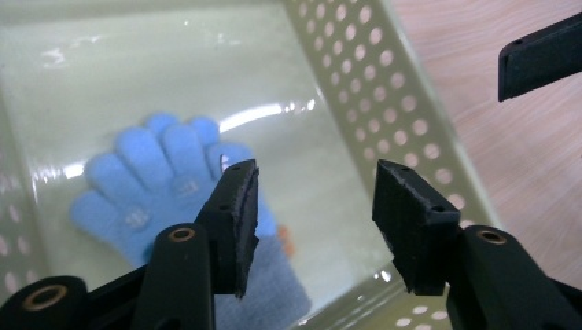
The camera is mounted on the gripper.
What is the depth value of the pale green perforated basket at (385, 88)?
[A] 12.1 cm
[B] 18.2 cm
[C] 8.0 cm
[D] 5.3 cm

[B]

is the blue knitted glove at (151, 179) closer than 10 cm to the camera
[A] Yes
[B] No

[B]

For the surface at (542, 65) and the surface at (334, 143), whose distance to the camera is larger?
[A] the surface at (542, 65)
[B] the surface at (334, 143)

[B]

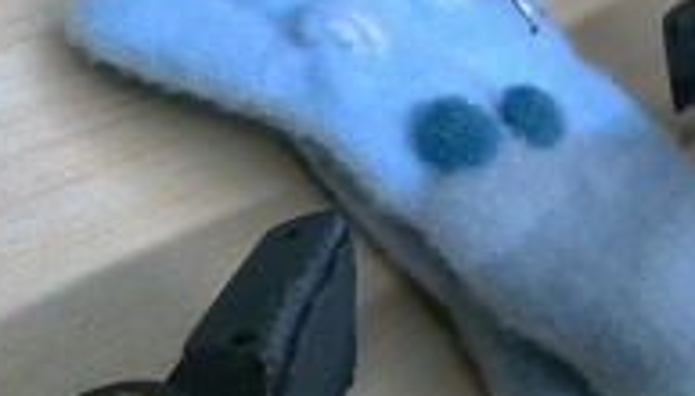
What is the depth value of the surface at (297, 354)?
[A] 34.1 cm
[B] 3.4 cm
[C] 7.4 cm
[D] 15.9 cm

[C]

is the surface at (541, 52) closer than 8.3 cm to the camera
[A] Yes
[B] No

[B]

For the glove at (441, 160) and the surface at (268, 142), whose distance to the camera is larger?
[A] the surface at (268, 142)
[B] the glove at (441, 160)

[A]

